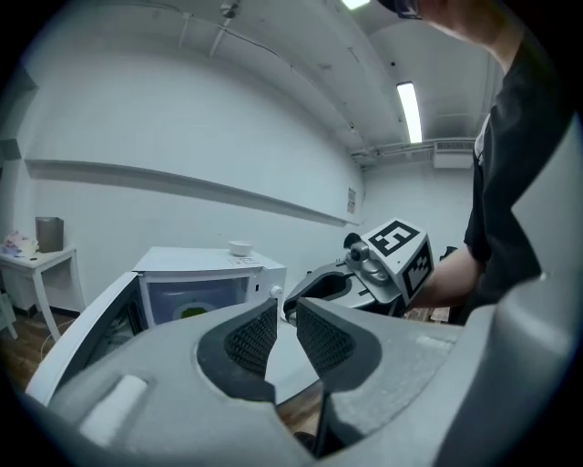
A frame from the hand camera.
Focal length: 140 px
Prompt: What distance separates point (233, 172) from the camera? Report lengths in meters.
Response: 1.30 m

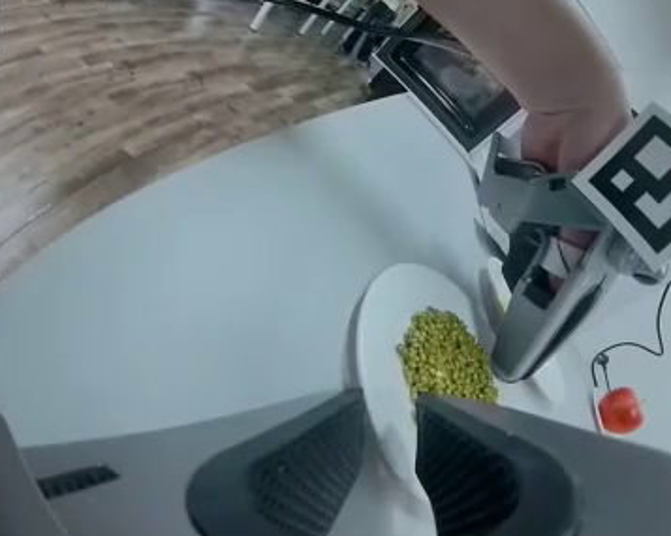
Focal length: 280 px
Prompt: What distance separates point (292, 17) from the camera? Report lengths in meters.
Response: 3.23 m

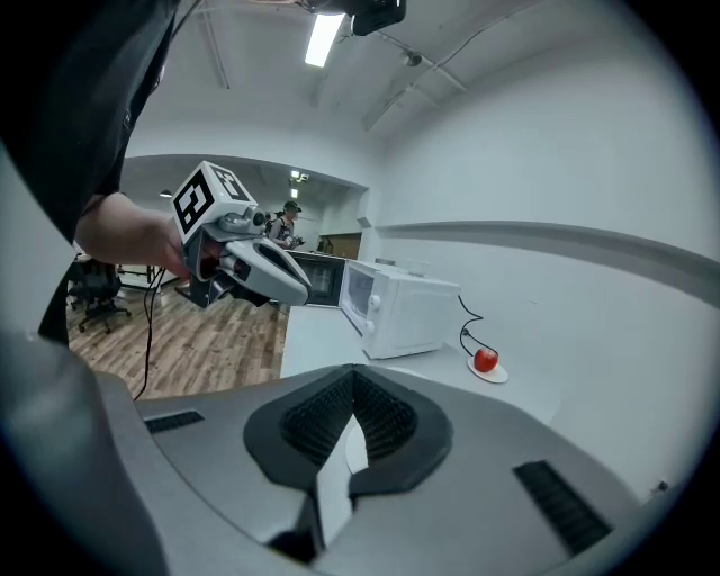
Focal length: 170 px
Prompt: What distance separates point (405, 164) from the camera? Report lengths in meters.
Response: 2.06 m

